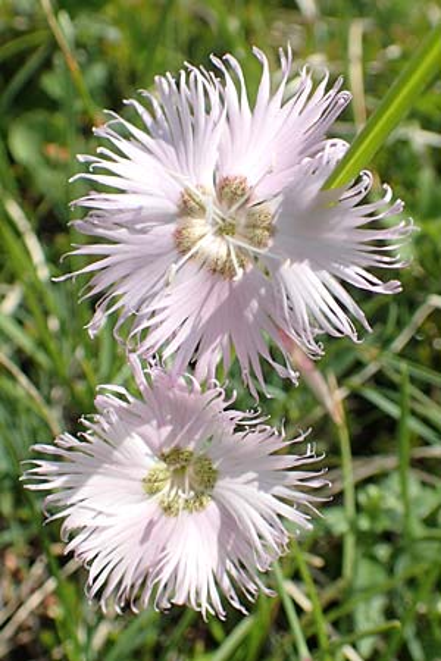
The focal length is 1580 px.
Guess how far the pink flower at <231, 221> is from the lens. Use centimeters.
15.4 centimeters
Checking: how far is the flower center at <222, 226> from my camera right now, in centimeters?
15.6 centimeters
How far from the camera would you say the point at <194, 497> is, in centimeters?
16.2 centimeters
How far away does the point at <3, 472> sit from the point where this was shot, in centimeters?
21.2 centimeters
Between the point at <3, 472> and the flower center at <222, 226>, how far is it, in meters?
0.069 meters
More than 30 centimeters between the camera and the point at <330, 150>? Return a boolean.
false
